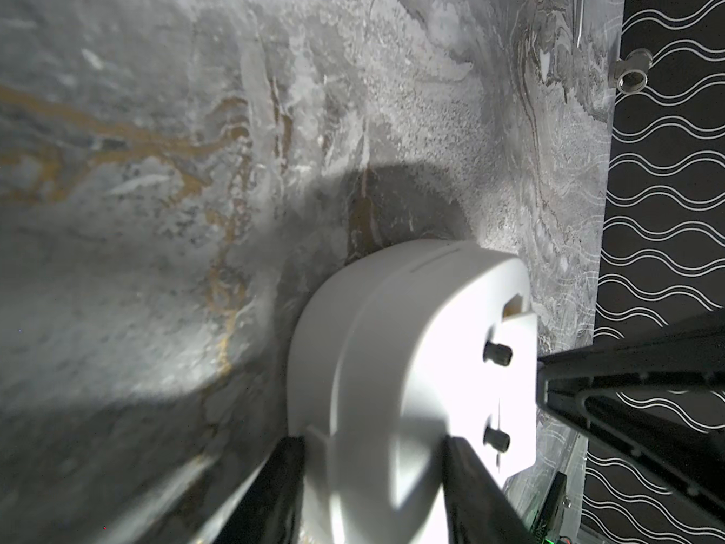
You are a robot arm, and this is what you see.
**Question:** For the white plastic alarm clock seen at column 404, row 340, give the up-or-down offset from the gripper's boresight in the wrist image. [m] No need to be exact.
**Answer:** 0.04 metres up

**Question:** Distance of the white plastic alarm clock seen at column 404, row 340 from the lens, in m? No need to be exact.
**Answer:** 0.08 metres

